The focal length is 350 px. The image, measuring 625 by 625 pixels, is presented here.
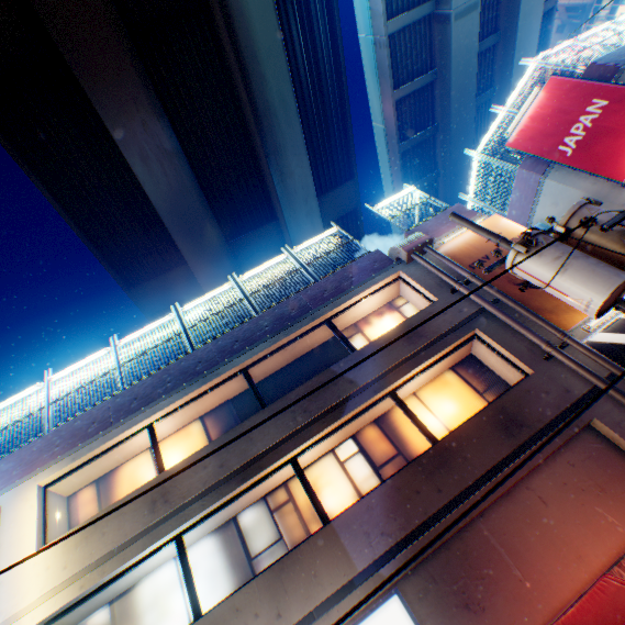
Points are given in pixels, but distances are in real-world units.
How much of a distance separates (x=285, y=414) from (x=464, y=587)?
469 cm

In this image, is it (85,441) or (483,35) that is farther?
(483,35)

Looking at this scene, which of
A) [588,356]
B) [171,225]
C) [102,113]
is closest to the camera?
[588,356]

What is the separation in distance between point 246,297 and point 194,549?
1858cm

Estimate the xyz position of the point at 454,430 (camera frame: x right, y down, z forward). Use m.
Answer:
(3.03, 2.52, 7.52)

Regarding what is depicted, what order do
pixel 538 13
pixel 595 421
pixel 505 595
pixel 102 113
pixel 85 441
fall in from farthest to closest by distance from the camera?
pixel 538 13 > pixel 102 113 > pixel 85 441 > pixel 595 421 > pixel 505 595

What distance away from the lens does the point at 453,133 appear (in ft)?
80.3

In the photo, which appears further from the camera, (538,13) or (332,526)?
(538,13)

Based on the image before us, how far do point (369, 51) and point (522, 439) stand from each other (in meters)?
23.4

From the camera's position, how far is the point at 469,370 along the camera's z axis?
9.45 m

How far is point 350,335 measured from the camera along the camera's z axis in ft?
36.2

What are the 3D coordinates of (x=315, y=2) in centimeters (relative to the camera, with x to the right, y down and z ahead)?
(17, -1622, 1835)

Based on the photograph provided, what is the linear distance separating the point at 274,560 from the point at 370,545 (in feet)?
7.81

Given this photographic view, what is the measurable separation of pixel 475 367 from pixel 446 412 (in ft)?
5.20

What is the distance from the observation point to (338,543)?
6.59 meters

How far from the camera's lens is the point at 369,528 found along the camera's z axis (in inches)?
262

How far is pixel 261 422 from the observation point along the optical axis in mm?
4053

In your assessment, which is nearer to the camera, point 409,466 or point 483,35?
point 409,466

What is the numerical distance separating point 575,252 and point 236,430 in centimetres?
774

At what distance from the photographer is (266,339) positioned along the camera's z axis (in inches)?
404

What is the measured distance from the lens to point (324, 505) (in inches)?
315

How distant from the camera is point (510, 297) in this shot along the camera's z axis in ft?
29.8

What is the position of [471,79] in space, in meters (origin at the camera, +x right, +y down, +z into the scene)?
(10.27, -15.01, 22.59)
